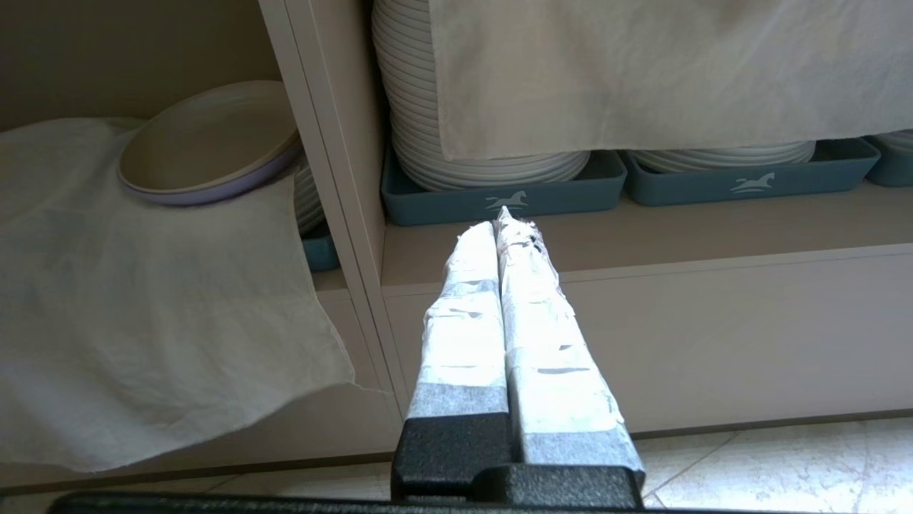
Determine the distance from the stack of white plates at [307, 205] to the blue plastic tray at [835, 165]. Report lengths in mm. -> 529 mm.
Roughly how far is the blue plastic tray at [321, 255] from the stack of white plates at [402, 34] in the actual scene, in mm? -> 207 mm.
